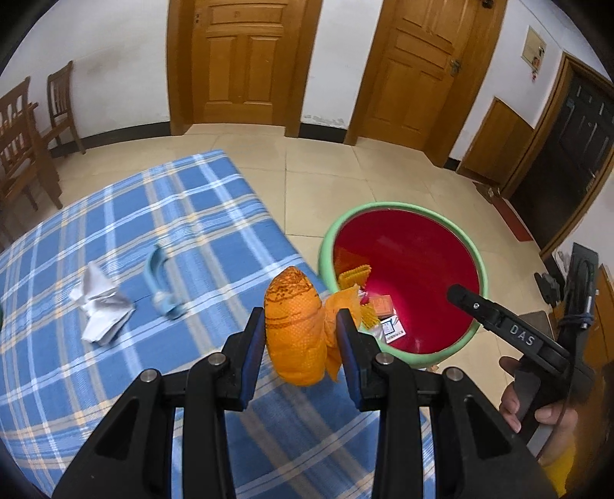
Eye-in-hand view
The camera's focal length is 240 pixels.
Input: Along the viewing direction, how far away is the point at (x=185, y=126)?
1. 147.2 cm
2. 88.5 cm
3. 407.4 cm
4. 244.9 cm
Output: 1
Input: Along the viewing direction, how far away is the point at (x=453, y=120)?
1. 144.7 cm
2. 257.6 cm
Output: 1
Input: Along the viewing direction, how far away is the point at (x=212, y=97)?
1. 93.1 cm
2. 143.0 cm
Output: 2
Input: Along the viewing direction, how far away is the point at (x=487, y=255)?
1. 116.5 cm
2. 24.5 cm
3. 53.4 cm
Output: 1
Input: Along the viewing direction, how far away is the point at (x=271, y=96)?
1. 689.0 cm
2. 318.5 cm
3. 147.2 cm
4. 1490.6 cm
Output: 3
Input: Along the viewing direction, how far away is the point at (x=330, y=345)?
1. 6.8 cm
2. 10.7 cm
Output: 2
